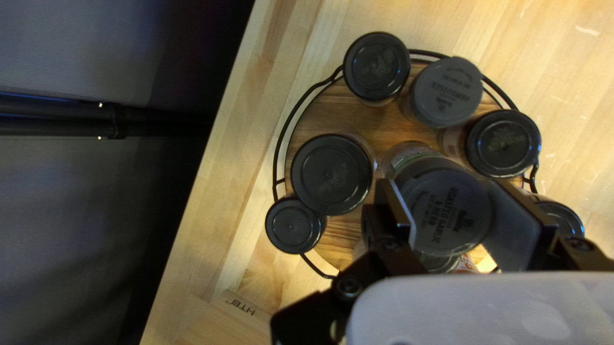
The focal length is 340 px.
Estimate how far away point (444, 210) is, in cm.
15.2
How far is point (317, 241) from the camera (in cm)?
25.0
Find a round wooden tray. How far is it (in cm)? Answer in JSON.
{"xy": [335, 114], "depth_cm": 33.8}
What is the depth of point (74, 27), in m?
0.373
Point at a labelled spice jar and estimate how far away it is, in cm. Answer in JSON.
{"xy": [376, 60], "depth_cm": 22.1}
